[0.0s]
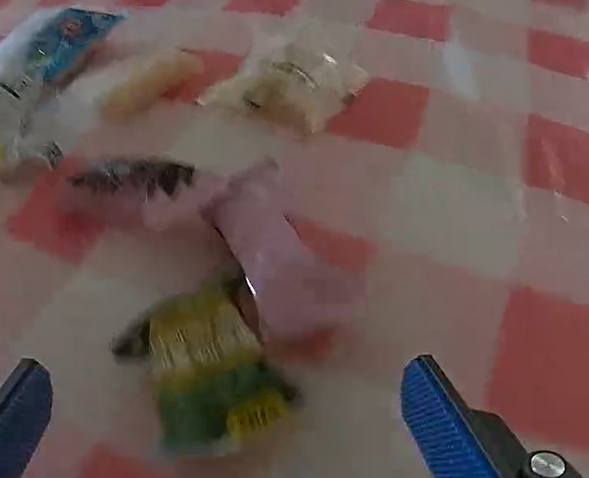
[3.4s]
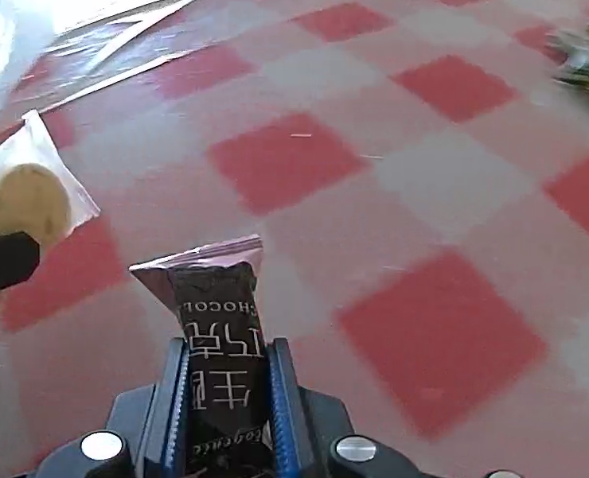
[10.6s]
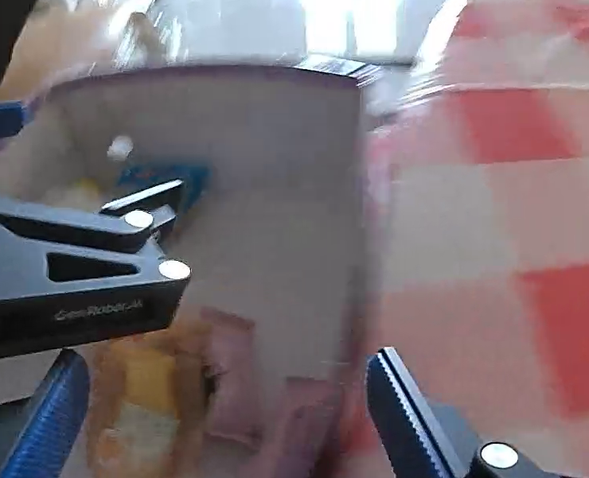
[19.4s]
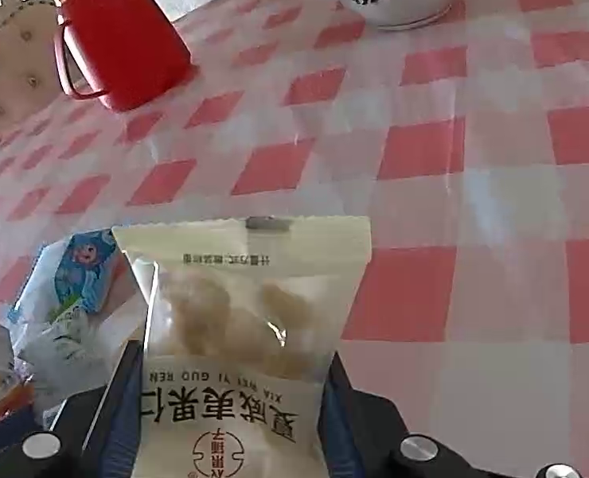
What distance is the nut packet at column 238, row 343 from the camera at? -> 11.2 cm
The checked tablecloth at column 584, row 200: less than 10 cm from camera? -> Nope
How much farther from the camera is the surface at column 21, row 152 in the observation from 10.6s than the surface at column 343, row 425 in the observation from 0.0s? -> 16.1 cm
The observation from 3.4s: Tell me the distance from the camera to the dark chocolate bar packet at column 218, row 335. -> 11.7 cm
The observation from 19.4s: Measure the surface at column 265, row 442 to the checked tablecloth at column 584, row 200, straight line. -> 19.9 cm
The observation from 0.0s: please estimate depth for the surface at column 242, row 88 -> 23.1 cm
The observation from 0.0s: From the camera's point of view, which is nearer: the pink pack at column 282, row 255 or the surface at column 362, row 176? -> The pink pack at column 282, row 255
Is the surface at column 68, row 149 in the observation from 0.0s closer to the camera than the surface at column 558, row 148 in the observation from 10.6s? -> Nope
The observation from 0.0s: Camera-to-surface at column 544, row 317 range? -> 16.4 cm
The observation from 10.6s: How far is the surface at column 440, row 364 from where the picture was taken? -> 14.4 cm
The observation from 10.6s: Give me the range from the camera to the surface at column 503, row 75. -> 23.9 cm
